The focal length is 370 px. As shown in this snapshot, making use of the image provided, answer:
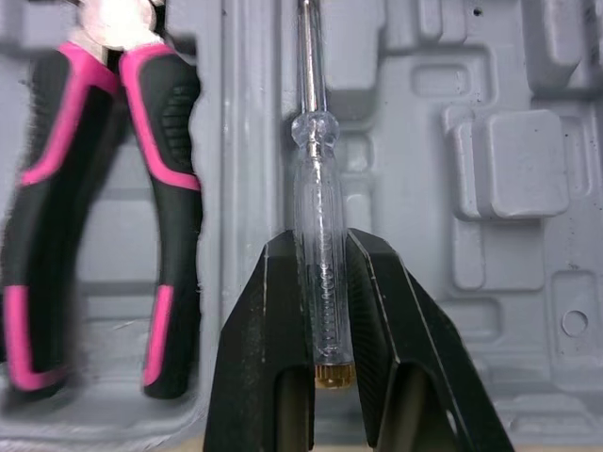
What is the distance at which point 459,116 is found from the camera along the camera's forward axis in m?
0.113

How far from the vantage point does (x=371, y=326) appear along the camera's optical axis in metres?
0.066

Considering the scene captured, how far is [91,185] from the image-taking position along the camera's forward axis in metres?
0.115

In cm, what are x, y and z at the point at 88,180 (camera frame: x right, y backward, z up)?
(-6.7, -11.4, 1.4)

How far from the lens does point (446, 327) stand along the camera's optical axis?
2.45 inches

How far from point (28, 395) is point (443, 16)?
0.549 ft

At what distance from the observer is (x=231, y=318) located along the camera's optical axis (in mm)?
64

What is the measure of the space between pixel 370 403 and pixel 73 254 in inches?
3.89

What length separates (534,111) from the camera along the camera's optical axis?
0.105m

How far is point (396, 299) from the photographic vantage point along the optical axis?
6.6cm

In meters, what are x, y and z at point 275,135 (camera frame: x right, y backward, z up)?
(-0.008, -0.109, 0.027)

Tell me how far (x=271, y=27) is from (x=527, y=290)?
0.109 m

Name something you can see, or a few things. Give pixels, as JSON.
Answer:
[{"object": "clear screwdriver", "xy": [316, 180]}]

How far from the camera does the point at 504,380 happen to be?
4.09 inches

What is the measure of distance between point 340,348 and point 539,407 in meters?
0.058
